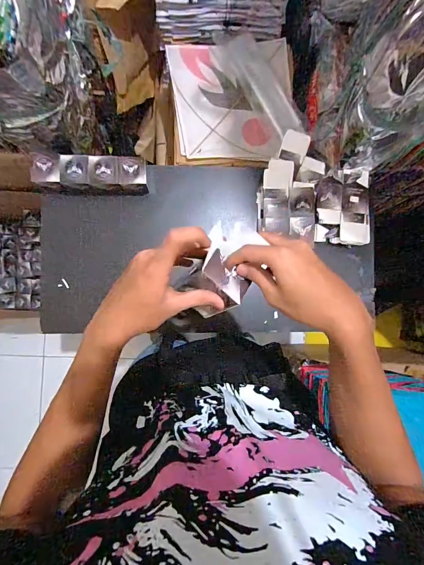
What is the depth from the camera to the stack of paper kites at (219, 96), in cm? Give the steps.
Opposite edges: (173, 96), (291, 96)
True size across the view ≈ 33.3 cm
Size in pixels = 291 - 173 = 118 px
Focal length ≈ 310 px
Distance from the camera = focal length × true size / size in pixels = 310 × 33.3 / 118 = 87.5 cm
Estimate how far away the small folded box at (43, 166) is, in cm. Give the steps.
Opposite edges: (40, 152), (40, 184)
True size across the view ≈ 6.6 cm
Size in pixels = 184 - 152 = 32 px
Distance from the camera = focal length × true size / size in pixels = 310 × 6.6 / 32 = 63.9 cm
